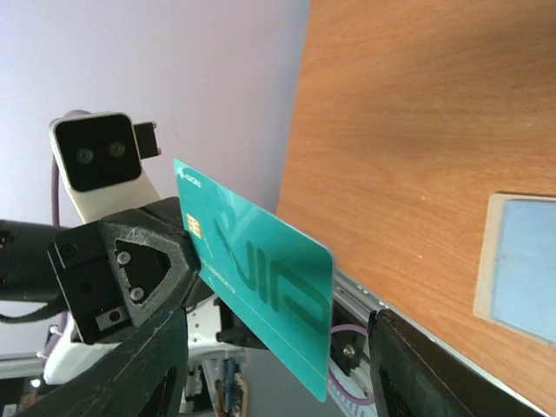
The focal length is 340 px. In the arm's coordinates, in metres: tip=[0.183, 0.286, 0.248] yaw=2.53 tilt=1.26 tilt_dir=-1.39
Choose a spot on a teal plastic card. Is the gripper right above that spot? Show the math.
Teal plastic card: pixel (267, 269)
Spot straight below the gripper: (290, 326)
Error right in the picture ≈ -0.001 m
Error up in the picture ≈ 0.016 m
Picture right, in the arm's axes = (cos(yaw), sin(yaw)) = (cos(2.53), sin(2.53)) = (-0.819, 0.574)
Picture up, in the arm's axes = (-sin(yaw), cos(yaw)) = (-0.574, -0.819)
Move = error right × picture right + error up × picture up = -0.001 × (-0.819, 0.574) + 0.016 × (-0.574, -0.819) = (-0.008, -0.014) m
Target = tip + move = (0.183, 0.286) + (-0.008, -0.014) = (0.175, 0.272) m
Distance to move = √((-0.008)² + (-0.014)²) = 0.016 m
Lined up (within 0.02 m)? 0.016 < 0.02, so yes
